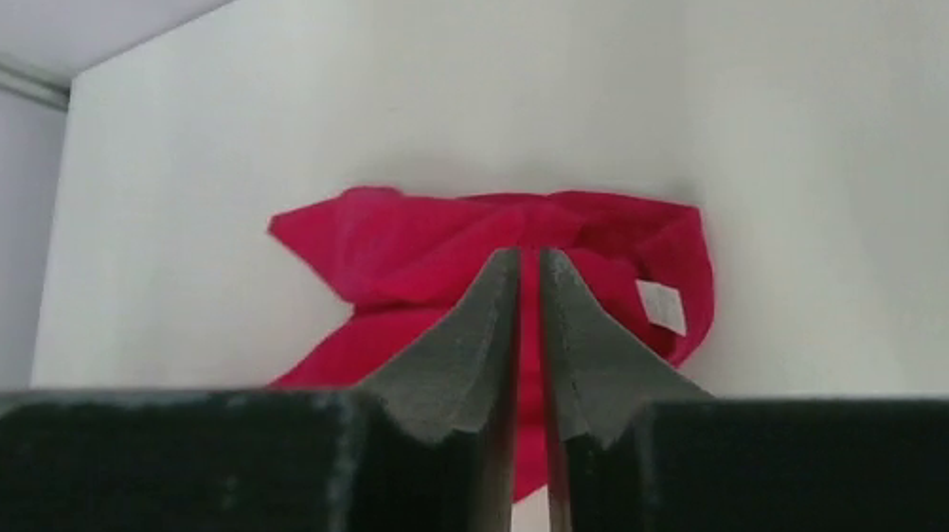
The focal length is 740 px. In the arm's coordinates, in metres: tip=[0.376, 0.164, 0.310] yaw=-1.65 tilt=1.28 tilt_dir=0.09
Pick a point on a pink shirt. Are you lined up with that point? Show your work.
Pink shirt: pixel (394, 245)
Where the gripper would land if lowered vertically: (790, 364)
Error right in the image ≈ -0.264 m
Error up in the image ≈ 0.097 m
Image right, in the arm's axes = (cos(yaw), sin(yaw)) = (cos(-1.65), sin(-1.65)) = (-0.079, -0.997)
Image up, in the arm's axes = (-sin(yaw), cos(yaw)) = (0.997, -0.079)
Move = error right × image right + error up × image up = -0.264 × (-0.079, -0.997) + 0.097 × (0.997, -0.079) = (0.118, 0.256) m
New position = tip + move = (0.376, 0.164) + (0.118, 0.256) = (0.494, 0.420) m
Distance to move = √(0.118² + 0.256²) = 0.282 m
Lined up (within 0.02 m)? 0.282 ≥ 0.02, so no
